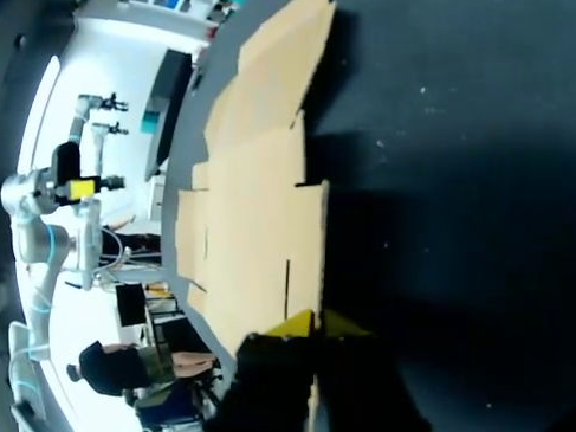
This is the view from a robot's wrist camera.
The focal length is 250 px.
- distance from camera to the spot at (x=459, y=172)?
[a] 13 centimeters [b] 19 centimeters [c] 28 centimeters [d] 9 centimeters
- [d]
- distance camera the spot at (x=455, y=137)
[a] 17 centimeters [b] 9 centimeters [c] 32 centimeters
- [b]
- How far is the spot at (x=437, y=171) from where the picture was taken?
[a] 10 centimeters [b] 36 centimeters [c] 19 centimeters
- [a]
